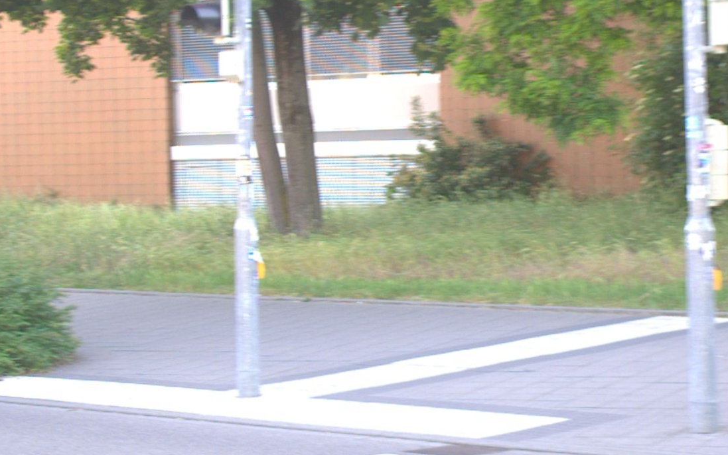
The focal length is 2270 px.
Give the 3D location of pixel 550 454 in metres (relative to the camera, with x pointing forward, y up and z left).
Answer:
(13.42, -1.33, -1.10)

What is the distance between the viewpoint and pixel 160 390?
17558 millimetres

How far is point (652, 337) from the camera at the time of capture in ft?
63.4

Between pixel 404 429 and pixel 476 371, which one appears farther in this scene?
pixel 476 371

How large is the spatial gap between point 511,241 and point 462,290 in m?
2.45

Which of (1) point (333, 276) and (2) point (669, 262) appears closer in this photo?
(2) point (669, 262)

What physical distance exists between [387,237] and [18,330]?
996 cm

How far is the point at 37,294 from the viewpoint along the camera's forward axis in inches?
773

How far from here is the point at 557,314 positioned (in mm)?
21650

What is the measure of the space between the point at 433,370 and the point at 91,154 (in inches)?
1066

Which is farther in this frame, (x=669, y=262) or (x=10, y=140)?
(x=10, y=140)

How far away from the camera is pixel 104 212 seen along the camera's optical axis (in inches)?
1409

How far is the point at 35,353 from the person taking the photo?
1897 centimetres

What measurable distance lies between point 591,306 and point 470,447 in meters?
8.00

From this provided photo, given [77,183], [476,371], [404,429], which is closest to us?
[404,429]

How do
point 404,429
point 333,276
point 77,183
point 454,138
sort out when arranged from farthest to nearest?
point 77,183, point 454,138, point 333,276, point 404,429

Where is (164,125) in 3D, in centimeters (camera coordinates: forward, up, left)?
(4339, 194, 381)

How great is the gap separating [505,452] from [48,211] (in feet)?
78.9

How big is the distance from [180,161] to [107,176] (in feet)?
5.72

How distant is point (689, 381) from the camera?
53.9 ft

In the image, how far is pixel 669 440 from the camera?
13.8 meters

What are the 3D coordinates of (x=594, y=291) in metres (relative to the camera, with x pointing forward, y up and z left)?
(22.22, -0.62, -2.25)

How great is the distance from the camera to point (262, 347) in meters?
20.2
